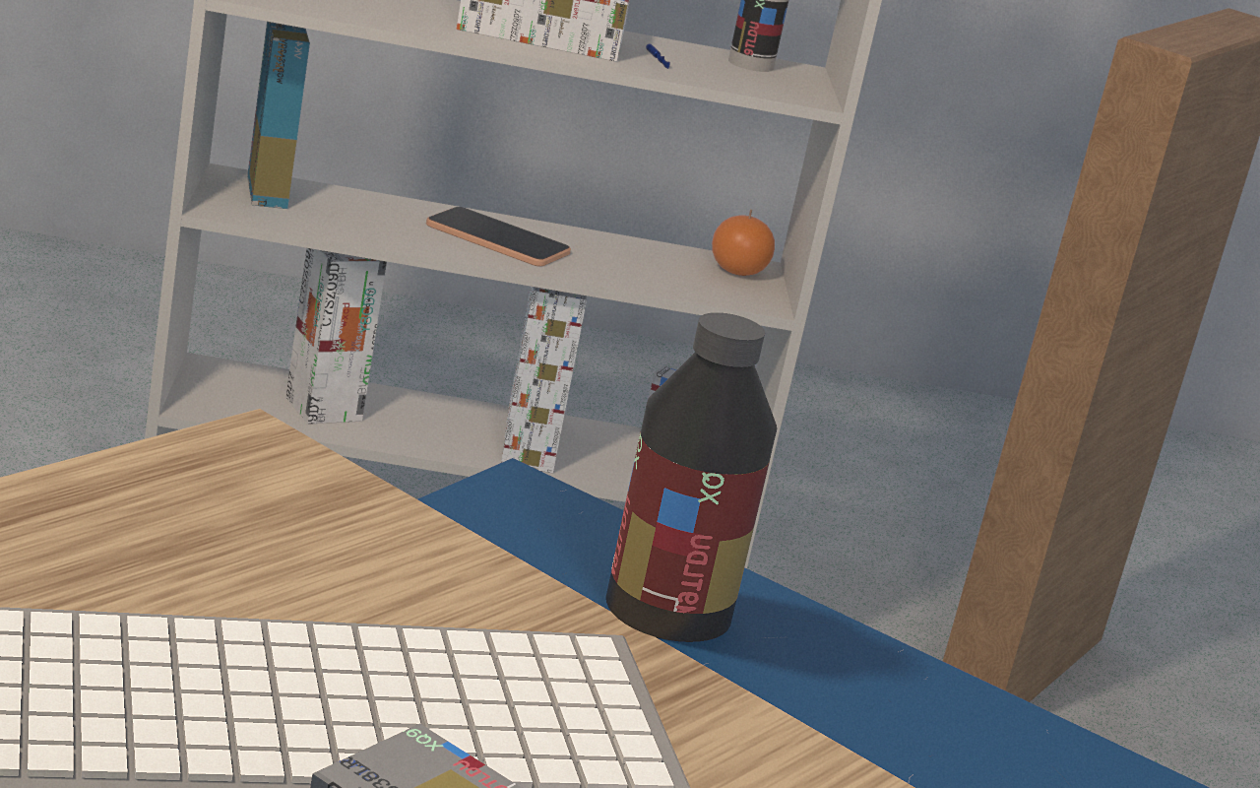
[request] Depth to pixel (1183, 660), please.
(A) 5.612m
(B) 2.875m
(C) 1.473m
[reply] B
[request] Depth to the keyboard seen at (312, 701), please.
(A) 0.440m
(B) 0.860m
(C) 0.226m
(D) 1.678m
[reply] B
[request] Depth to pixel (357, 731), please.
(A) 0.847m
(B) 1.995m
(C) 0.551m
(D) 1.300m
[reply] A
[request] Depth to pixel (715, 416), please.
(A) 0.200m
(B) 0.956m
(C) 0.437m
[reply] B
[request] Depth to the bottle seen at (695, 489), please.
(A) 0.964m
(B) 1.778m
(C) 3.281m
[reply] A
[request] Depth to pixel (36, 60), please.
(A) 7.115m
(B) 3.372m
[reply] B
